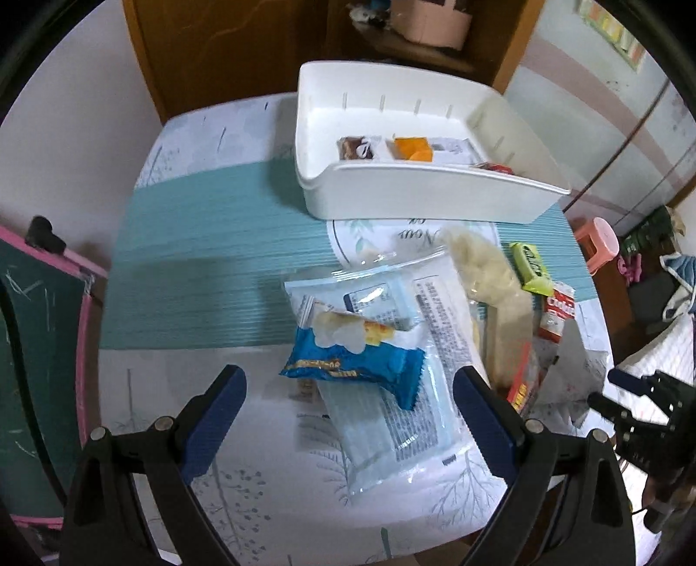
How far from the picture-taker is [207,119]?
33.6 centimetres

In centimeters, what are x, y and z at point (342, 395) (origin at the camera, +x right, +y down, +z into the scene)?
(-0.2, 5.7, 14.6)

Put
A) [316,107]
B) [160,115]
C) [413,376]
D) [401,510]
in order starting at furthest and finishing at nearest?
[160,115] > [316,107] > [401,510] > [413,376]

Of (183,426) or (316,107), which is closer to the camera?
(183,426)

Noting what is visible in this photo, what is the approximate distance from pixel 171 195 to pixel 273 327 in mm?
230

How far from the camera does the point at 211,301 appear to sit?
23.1 centimetres

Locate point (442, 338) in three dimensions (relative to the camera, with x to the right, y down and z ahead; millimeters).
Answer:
(62, 28, 162)

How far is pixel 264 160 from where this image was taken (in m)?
0.300

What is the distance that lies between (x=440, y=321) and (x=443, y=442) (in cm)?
8.0

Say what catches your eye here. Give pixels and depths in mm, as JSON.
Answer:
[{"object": "white bin", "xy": [418, 205], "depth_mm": 248}, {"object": "teal cloth", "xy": [196, 261], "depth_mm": 244}]

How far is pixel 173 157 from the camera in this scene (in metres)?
0.300

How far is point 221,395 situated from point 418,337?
0.384 ft

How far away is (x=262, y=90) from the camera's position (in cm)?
93.6

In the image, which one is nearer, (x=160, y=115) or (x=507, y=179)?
(x=507, y=179)

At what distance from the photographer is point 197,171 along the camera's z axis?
29.0cm

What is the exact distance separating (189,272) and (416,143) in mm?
311

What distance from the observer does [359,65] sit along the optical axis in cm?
27.6

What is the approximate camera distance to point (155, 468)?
46 mm
